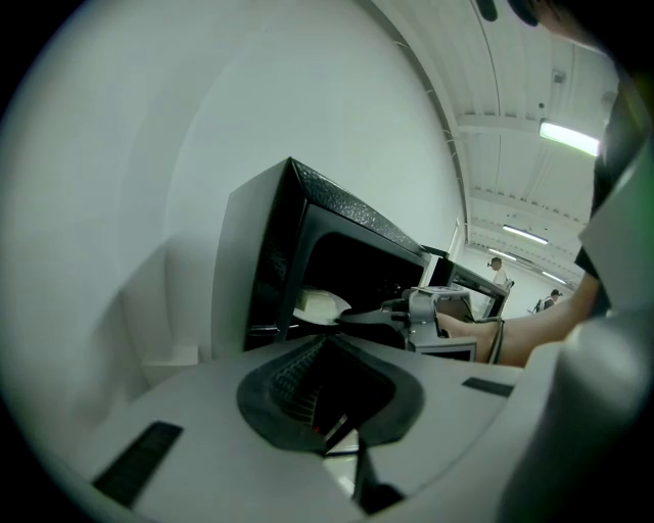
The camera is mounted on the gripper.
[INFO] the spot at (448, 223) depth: 203.3 cm
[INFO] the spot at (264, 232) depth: 8.5 cm
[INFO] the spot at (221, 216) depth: 41.9 cm
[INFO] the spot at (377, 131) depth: 68.4 cm
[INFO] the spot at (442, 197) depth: 159.8 cm
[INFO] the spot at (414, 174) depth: 102.9 cm
